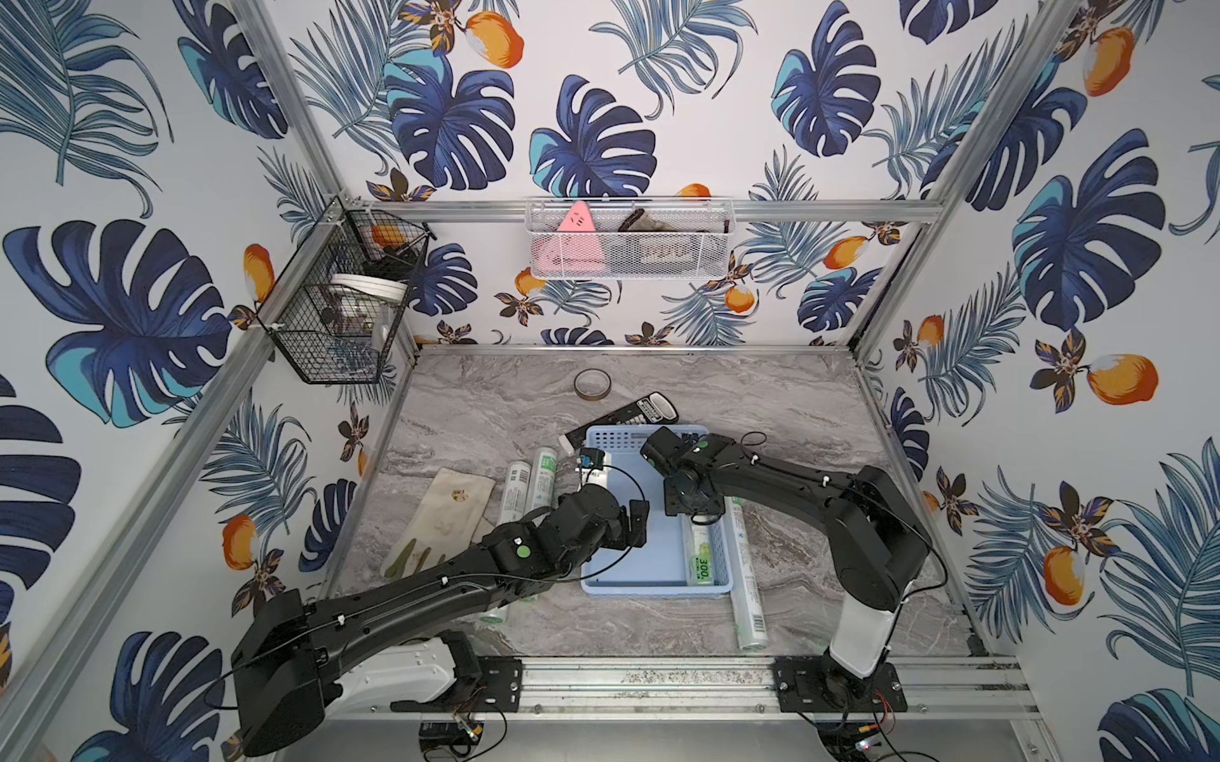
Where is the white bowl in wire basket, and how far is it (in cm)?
(346, 291), 79.4 cm
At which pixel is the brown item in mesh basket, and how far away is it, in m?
(638, 220), 0.916 m
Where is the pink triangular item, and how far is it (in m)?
(576, 248), 0.886 m
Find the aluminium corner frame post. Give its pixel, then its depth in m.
(1050, 27), 0.712 m
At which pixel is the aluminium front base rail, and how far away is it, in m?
(961, 685), 0.774 m
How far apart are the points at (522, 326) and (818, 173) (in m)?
0.753
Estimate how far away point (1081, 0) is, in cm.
68.5
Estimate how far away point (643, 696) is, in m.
0.753
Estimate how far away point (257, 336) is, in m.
0.702
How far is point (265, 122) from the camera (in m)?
0.765
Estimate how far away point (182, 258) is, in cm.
60.6
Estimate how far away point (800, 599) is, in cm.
85.1
